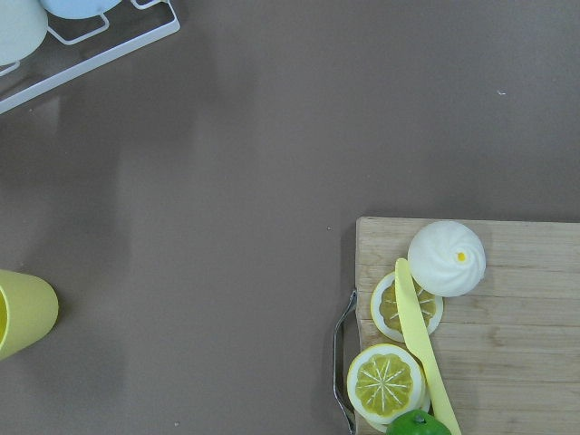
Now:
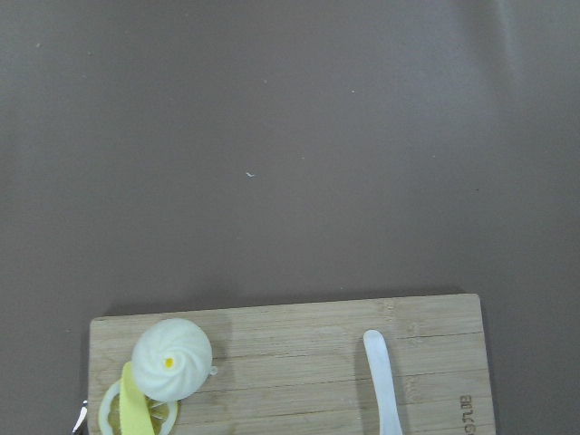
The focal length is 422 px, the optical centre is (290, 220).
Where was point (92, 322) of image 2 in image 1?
[361, 219]
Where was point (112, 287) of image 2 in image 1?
[370, 192]
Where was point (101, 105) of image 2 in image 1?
[358, 17]
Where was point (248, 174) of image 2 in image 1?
[499, 92]
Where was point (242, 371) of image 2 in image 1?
[502, 279]
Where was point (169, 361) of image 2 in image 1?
[461, 255]
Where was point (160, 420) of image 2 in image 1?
[428, 316]
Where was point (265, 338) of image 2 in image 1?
[524, 251]
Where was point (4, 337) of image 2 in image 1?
[272, 228]
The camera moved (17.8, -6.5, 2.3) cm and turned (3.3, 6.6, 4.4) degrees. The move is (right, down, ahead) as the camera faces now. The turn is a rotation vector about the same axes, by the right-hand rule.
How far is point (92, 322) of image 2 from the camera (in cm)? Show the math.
In image 1: (361, 219)
Lens distortion: small
Without the rotation = (361, 219) rotated by (-3.3, -6.6, -4.4) degrees = (312, 240)
Shift in x = 312 - 92 = 220 px
Pixels from centre = 312 - 290 = 22 px
Depth = (focal length * move right - pixels from centre * move ahead) / shift = (422 * 17.8 - 22 * 2.3) / 220 = (7511.6 - 50.6) / 220 = 7461 / 220 = 33.9 cm
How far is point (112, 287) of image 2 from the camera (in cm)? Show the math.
In image 1: (370, 192)
Lens distortion: small
Without the rotation = (370, 192) rotated by (-3.3, -6.6, -4.4) degrees = (319, 212)
Shift in x = 319 - 112 = 207 px
Pixels from centre = 319 - 290 = 29 px
Depth = (focal length * move right - pixels from centre * move ahead) / shift = (422 * 17.8 - 29 * 2.3) / 207 = (7511.6 - 66.7) / 207 = 7444.9 / 207 = 36.0 cm
